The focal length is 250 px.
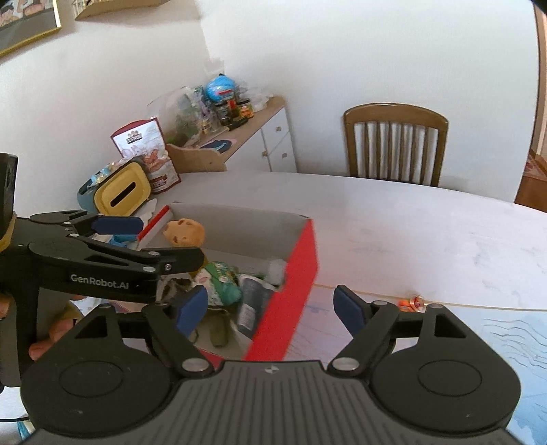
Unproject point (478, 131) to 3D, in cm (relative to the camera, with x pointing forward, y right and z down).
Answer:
(80.5, 94.4, -43.5)

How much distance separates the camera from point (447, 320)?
70 millimetres

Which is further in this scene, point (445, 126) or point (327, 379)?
point (445, 126)

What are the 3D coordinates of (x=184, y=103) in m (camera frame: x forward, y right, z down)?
(0.889, -0.336, -0.491)

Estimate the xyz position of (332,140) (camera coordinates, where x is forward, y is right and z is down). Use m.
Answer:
(1.173, 0.310, -0.422)

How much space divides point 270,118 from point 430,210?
0.774 m

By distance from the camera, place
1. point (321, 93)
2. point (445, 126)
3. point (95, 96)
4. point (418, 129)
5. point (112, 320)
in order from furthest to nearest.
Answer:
point (321, 93) > point (418, 129) > point (445, 126) > point (95, 96) > point (112, 320)

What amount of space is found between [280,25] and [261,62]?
211 mm

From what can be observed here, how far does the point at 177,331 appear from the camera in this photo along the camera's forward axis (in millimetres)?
71

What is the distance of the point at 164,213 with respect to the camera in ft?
1.482

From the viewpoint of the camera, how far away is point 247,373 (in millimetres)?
53

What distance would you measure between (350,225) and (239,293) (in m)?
0.261

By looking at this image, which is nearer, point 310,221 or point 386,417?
point 386,417

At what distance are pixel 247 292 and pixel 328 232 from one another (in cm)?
21.1

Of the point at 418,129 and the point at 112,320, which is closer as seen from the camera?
the point at 112,320

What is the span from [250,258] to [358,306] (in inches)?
14.26

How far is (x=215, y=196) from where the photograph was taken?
65.2cm

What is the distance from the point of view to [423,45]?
27.35 inches

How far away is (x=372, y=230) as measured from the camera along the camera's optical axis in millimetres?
442

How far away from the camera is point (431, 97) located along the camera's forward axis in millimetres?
825

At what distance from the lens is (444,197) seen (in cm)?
45.5

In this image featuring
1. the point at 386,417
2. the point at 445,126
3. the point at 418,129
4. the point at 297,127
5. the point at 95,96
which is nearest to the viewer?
the point at 386,417

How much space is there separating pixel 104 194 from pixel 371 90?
3.511 ft
